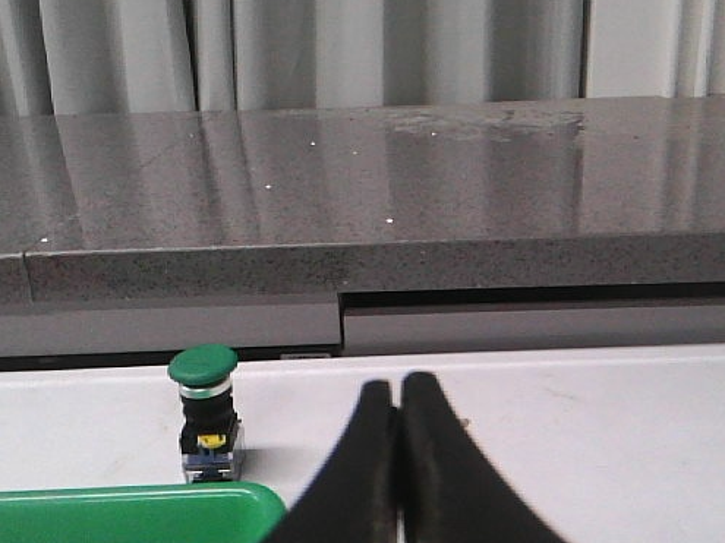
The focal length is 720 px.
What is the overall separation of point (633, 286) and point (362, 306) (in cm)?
21.4

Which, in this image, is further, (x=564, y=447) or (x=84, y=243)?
(x=84, y=243)

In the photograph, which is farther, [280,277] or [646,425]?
[280,277]

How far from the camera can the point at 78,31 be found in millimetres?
1094

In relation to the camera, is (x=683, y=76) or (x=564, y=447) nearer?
(x=564, y=447)

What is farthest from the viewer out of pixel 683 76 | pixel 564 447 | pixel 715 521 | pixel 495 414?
pixel 683 76

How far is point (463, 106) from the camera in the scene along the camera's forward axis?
3.536 feet

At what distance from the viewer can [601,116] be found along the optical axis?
94.5 centimetres

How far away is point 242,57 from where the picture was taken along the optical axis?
1086 mm

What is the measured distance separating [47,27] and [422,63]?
0.564 meters

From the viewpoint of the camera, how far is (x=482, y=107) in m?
1.056

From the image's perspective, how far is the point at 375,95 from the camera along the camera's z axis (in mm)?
1101

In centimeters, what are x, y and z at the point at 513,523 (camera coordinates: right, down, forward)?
(1.5, 2.5, 7.4)

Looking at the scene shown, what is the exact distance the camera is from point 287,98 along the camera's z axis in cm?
114.1

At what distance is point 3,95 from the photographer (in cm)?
114.0

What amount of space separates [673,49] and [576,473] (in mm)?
826

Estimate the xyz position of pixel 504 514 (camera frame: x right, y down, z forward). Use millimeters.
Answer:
(15, 25, 75)

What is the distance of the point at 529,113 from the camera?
0.990 metres

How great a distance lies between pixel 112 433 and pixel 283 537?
1.493 ft

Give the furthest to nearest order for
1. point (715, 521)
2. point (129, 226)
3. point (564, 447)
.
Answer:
point (129, 226) → point (564, 447) → point (715, 521)

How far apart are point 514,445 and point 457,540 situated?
15.96 inches

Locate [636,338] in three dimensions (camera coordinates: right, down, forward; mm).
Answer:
(216, 53, 567)

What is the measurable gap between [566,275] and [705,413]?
0.428 feet
